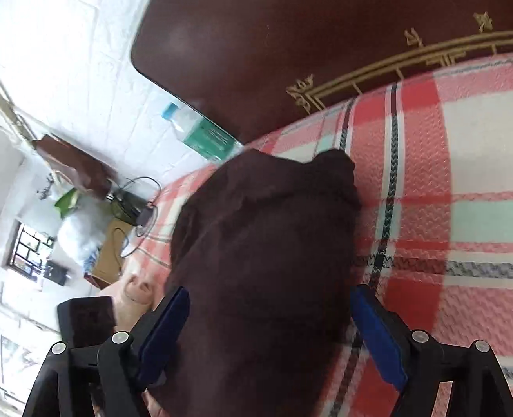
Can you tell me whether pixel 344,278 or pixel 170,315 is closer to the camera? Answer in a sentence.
Measured from the camera, the closer of pixel 344,278 and pixel 170,315 is pixel 170,315.
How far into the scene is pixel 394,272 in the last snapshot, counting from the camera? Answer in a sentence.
From the lens, pixel 394,272 in the last snapshot is about 11.5 centimetres away.
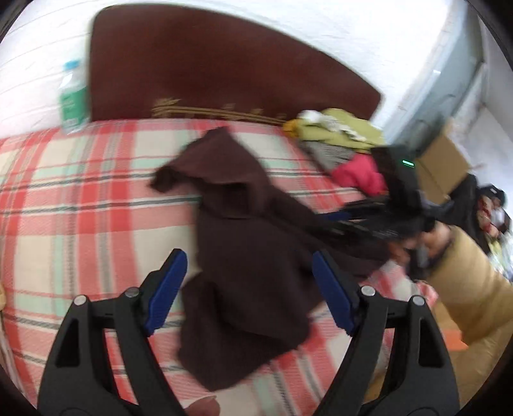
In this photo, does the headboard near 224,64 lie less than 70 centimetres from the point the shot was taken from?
Yes.
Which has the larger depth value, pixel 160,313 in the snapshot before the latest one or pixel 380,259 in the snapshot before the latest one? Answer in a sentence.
Between pixel 160,313 in the snapshot before the latest one and pixel 380,259 in the snapshot before the latest one, the greater distance from the camera belongs to pixel 380,259 in the snapshot before the latest one.
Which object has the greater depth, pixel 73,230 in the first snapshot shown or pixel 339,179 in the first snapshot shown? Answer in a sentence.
Ranking pixel 73,230 in the first snapshot shown and pixel 339,179 in the first snapshot shown by depth, the farther comes out as pixel 73,230 in the first snapshot shown.
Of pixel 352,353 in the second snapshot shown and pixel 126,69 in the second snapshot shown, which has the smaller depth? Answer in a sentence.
Comparing pixel 352,353 in the second snapshot shown and pixel 126,69 in the second snapshot shown, the smaller distance from the camera belongs to pixel 352,353 in the second snapshot shown.
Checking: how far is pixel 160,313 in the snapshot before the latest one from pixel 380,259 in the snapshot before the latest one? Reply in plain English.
Straight-line distance, pixel 160,313 in the snapshot before the latest one to pixel 380,259 in the snapshot before the latest one: 11.9 centimetres.
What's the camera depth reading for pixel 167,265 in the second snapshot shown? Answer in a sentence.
Looking through the camera, pixel 167,265 in the second snapshot shown is about 8.8 centimetres away.
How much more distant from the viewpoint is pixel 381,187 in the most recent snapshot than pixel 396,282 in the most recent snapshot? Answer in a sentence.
Measured from the camera, pixel 381,187 in the most recent snapshot sits behind pixel 396,282 in the most recent snapshot by 12.8 centimetres.
